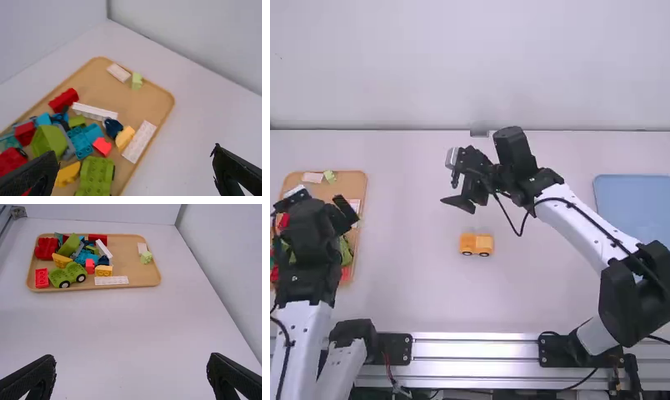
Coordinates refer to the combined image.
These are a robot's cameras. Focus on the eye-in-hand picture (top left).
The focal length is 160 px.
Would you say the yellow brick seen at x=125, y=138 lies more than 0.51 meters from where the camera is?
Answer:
No
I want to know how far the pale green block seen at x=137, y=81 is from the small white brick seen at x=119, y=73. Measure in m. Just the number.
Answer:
0.061
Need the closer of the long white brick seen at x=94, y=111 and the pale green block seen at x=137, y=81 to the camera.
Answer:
long white brick
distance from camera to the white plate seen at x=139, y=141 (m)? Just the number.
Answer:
0.340
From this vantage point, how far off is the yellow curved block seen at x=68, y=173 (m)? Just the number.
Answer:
0.271
